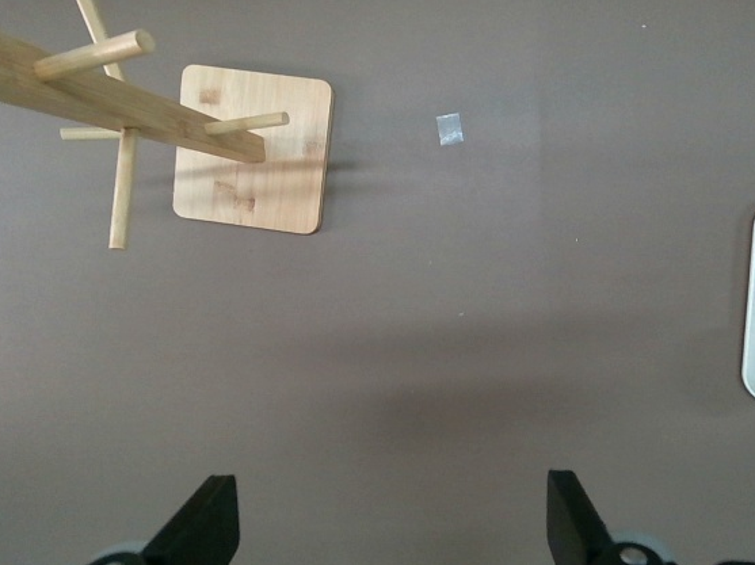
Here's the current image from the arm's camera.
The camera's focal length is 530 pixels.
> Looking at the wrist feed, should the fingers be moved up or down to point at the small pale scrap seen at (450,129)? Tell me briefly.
It's up.
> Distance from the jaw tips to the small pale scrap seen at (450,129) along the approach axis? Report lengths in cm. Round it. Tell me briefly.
It's 40 centimeters.
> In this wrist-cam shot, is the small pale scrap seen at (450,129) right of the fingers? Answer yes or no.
Yes.
